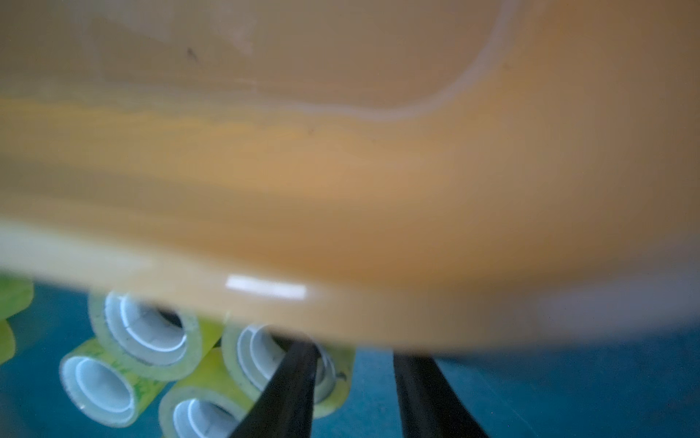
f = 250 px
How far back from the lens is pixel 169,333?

Estimated at 10.0 centimeters.

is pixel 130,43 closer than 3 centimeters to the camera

Nope

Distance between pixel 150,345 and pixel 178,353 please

Approximately 1.4 centimeters.

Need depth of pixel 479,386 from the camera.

About 9.7 centimeters.

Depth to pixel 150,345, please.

Close to 9.9 centimeters.

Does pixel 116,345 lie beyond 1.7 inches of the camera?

Yep

